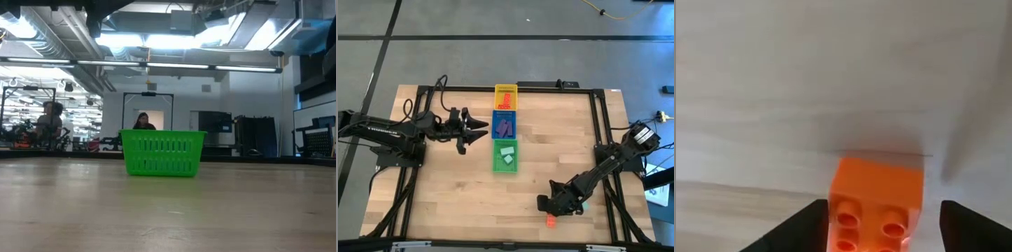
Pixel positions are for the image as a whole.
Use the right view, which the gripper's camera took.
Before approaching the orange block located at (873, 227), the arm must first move 0.2 inches left and 0.1 inches down.
